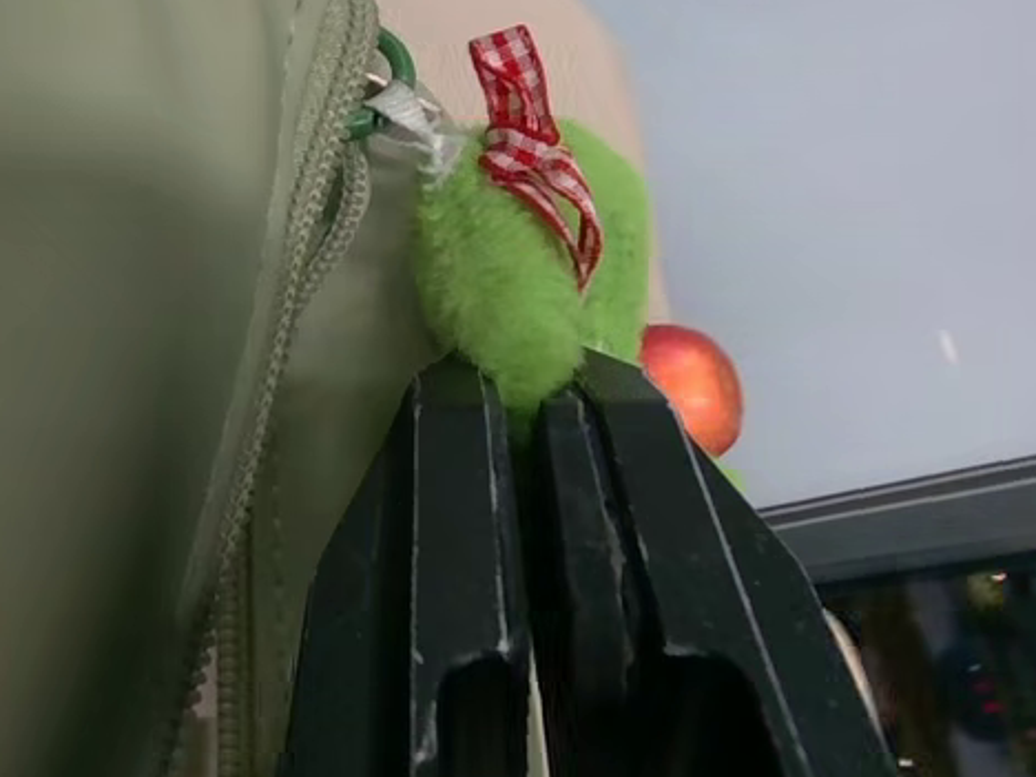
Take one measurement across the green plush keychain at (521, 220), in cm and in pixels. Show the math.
Actual size ~ 2.9 cm
Edge pixels: (417, 220), (647, 220)
Size in pixels = 647 - 417 = 230 px
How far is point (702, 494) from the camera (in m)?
0.067
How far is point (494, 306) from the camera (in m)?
0.088
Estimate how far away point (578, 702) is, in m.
0.060
